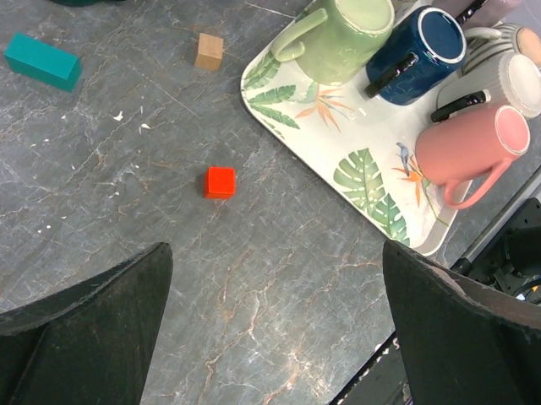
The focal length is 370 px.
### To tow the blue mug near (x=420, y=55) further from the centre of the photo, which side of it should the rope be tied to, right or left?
right

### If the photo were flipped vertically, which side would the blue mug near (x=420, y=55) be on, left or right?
right

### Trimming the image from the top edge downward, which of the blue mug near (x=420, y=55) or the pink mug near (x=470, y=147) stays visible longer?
the pink mug

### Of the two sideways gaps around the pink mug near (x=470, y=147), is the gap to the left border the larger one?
yes

